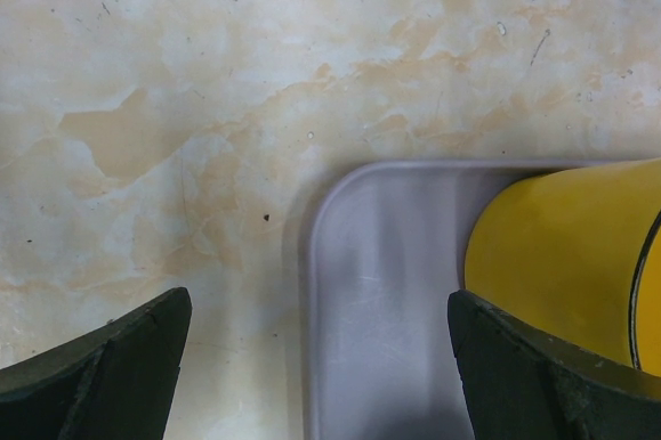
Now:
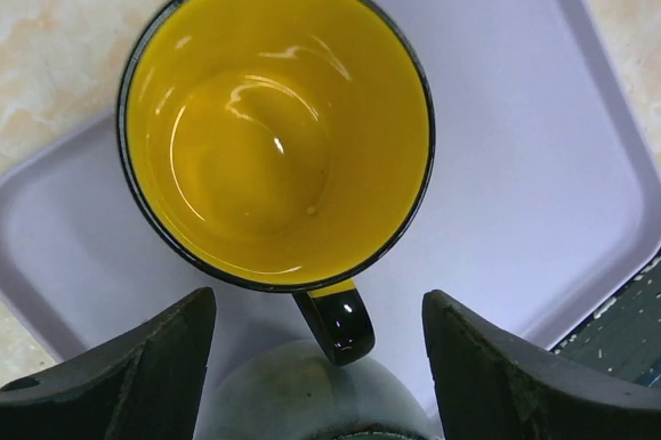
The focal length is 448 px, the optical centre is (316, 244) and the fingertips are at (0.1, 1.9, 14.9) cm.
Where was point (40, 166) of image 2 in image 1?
[391, 173]
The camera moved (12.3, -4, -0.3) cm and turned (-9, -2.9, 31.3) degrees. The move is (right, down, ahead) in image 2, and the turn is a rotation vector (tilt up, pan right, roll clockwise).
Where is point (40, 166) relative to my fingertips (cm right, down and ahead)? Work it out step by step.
Match in image 1: (391, 173)
Lens distortion: small
With the camera's turn undone = (391, 173) rotated by (9, 2.9, -31.3) degrees = (347, 64)
Parallax in x = 347 - 40 = 307 px
Pixels from centre = 347 - 316 = 31 px
Depth = (focal length * move right - pixels from centre * move ahead) / parallax = (448 * 12.3 - 31 * (-0.3)) / 307 = (5510.4 - (-9.3)) / 307 = 5519.7 / 307 = 18.0 cm
Right of the camera = (x - centre x) * depth / focal length = (40 - 316) * 18.0 / 448 = -11.1 cm
Down from the camera = (y - centre y) * depth / focal length = (166 - 244) * 18.0 / 448 = -3.1 cm
Offset = (right, down, depth) - fingertips = (-11.1, -3.1, 18.0) - (0.1, 1.9, 14.9) = (-11.2, -5.0, 3.1) cm
Between the fingers? no
